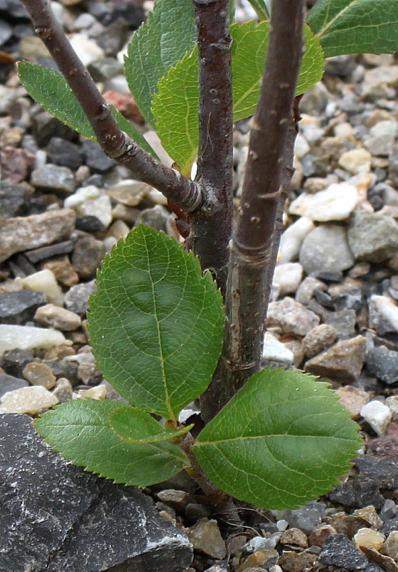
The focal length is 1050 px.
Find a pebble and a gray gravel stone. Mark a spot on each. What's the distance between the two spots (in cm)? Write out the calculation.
Pebble: pixel (326, 203), depth ≈ 34.5 cm
Gray gravel stone: pixel (326, 250), depth ≈ 33.4 cm
Difference in the image plane ≈ 1.6 cm
Depth difference = 34.5 - 33.4 = 1.1 cm
Total distance = √(difference in the image plane² + depth difference²) = √(1.6² + 1.1²) = 1.9 cm
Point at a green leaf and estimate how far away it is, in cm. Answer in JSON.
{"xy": [155, 322], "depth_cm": 21.6}
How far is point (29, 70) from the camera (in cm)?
21.9
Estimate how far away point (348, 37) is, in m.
0.228
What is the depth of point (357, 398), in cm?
27.5
